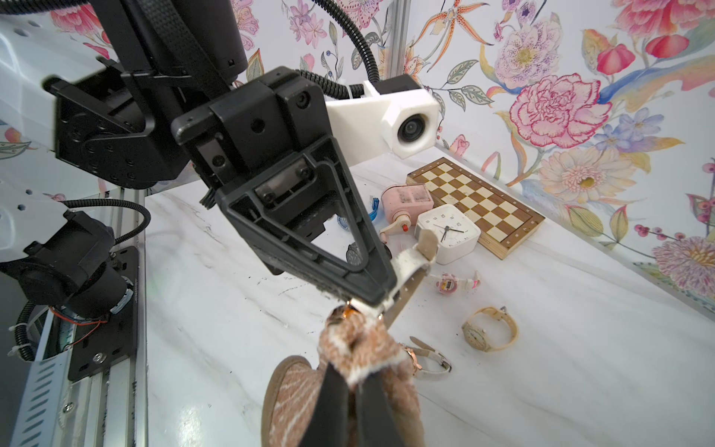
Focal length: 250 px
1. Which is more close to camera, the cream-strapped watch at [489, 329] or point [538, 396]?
point [538, 396]
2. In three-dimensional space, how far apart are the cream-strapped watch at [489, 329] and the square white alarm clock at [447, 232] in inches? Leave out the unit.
5.9
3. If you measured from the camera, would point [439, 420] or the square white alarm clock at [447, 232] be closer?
point [439, 420]
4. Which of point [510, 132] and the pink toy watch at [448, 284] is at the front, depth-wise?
pink toy watch at [448, 284]
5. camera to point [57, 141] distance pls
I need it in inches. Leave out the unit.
5.8
